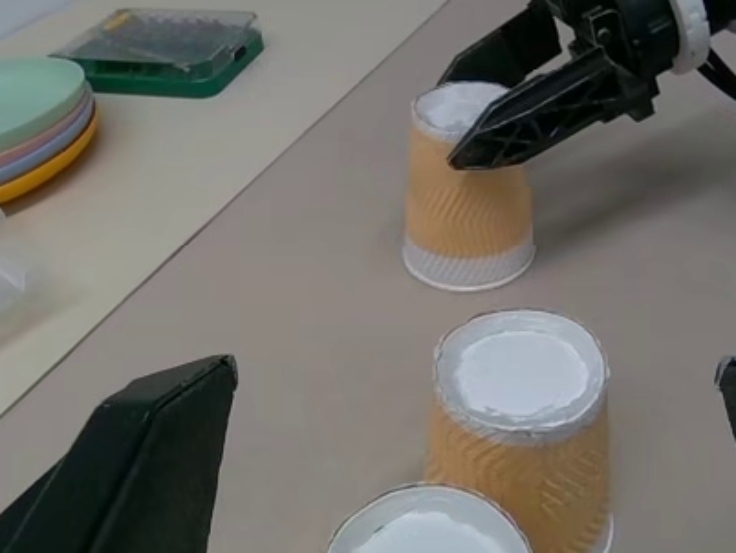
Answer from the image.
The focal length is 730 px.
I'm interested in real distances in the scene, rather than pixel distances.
Q: how far is it pixel (94, 284) to pixel (460, 542)
A rough figure will do.
A: about 293 mm
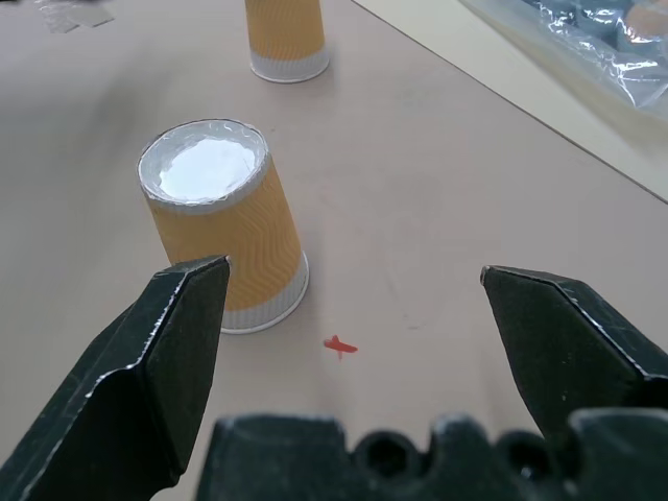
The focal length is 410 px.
Q: how far is it pixel (509, 343) to pixel (562, 153)
A rough figure will do.
A: about 245 mm
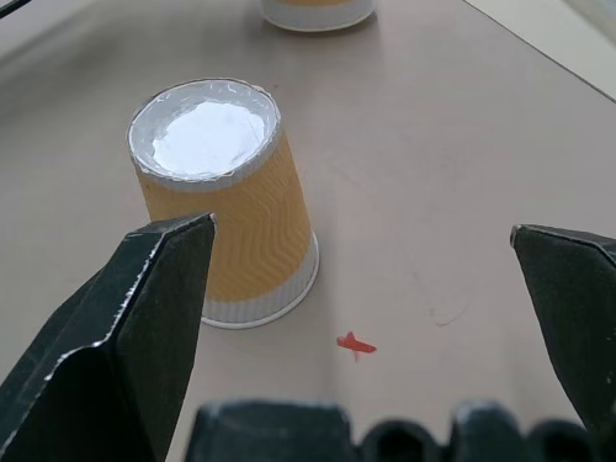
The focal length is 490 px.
Q: how far is it pixel (73, 113) to pixel (144, 185)
A rough figure will do.
A: about 169 mm
